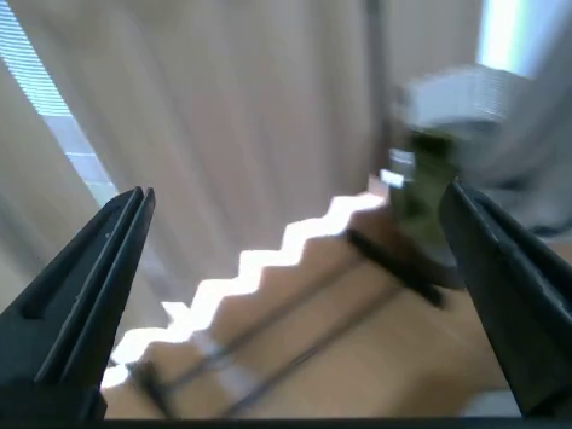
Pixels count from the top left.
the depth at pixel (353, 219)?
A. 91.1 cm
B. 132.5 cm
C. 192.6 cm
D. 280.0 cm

B

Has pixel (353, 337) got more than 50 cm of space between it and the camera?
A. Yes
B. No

A

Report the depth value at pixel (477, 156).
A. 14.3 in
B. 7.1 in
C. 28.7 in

C

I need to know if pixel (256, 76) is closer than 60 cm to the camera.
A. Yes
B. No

B

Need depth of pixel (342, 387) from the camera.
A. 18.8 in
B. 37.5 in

B

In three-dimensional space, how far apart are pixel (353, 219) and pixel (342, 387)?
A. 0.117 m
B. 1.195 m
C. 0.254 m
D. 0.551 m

D

